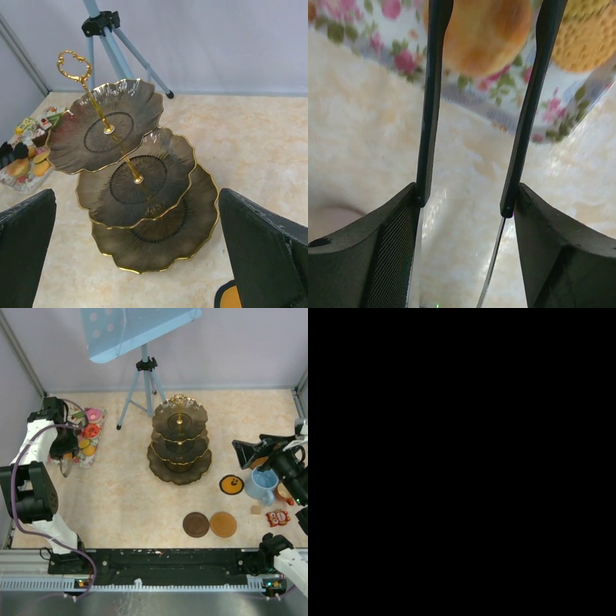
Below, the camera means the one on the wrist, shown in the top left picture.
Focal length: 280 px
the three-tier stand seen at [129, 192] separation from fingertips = 0.306 m
